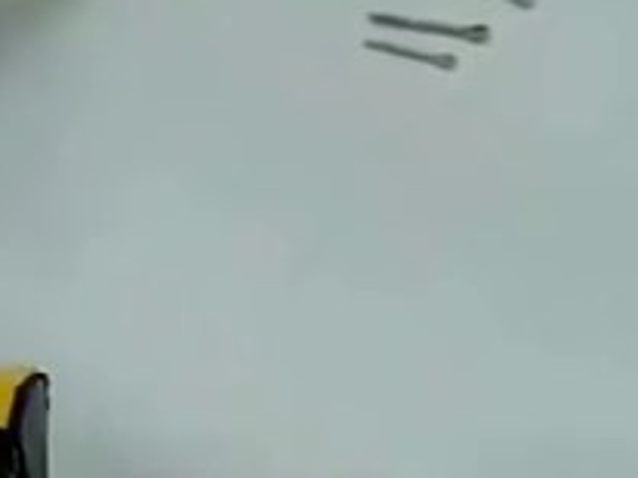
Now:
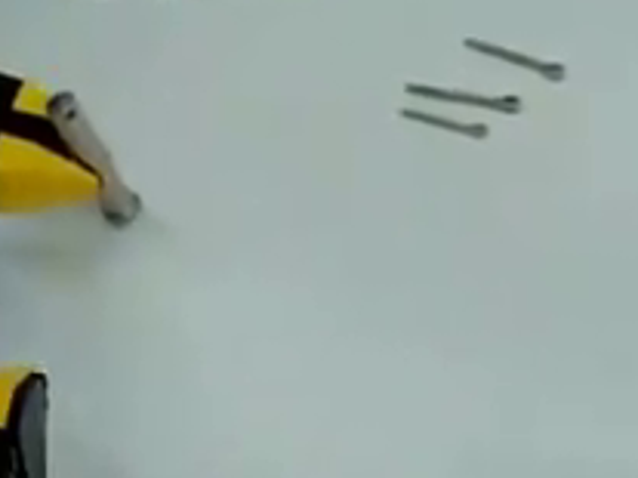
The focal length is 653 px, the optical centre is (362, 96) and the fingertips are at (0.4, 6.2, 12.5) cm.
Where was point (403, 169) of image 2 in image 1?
[369, 104]
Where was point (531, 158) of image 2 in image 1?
[499, 91]
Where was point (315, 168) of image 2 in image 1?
[278, 103]
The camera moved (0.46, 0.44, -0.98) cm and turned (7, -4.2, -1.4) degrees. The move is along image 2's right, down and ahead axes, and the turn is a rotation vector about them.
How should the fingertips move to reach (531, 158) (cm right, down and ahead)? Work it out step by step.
In image 1: (499, 91)
Lens distortion: small
With the camera's turn undone = (499, 91) rotated by (-7, 4.2, 1.4) degrees = (550, 176)
Parallax in x = 550 - 531 = 19 px
Pixels from centre = 550 - 362 = 188 px
Depth = (focal length · move right - pixels from centre · move ahead) / parallax = (653 · 0.46 - 188 · (-0.98)) / 19 = (300.38 - (-184.24)) / 19 = 484.62 / 19 = 25.5 cm
Right of the camera ≈ 6.8 cm
Down from the camera ≈ 2.5 cm
Offset = (right, down, depth) - fingertips = (6.8, 2.5, 25.5) - (0.4, 6.2, 12.5) = (6.4, -3.7, 13.0) cm
Between the fingers? no
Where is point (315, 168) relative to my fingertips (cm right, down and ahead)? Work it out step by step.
In image 1: (278, 103)
Lens distortion: small
With the camera's turn undone = (278, 103) rotated by (-7, 4.2, 1.4) degrees = (325, 182)
Parallax in y = 182 - 168 = 14 px
Pixels from centre = 182 - 96 = 86 px
Depth = (focal length · move down - pixels from centre · move ahead) / parallax = (653 · 0.44 - 86 · (-0.98)) / 14 = (287.32 - (-84.28)) / 14 = 371.6 / 14 = 26.5 cm
Right of the camera = (x - centre x) · depth / focal length = (315 - 362) · 26.5 / 653 = -1.9 cm
Down from the camera = (y - centre y) · depth / focal length = (168 - 96) · 26.5 / 653 = 2.9 cm
Offset = (right, down, depth) - fingertips = (-1.9, 2.9, 26.5) - (0.4, 6.2, 12.5) = (-2.3, -3.3, 14.0) cm
Between the fingers? no
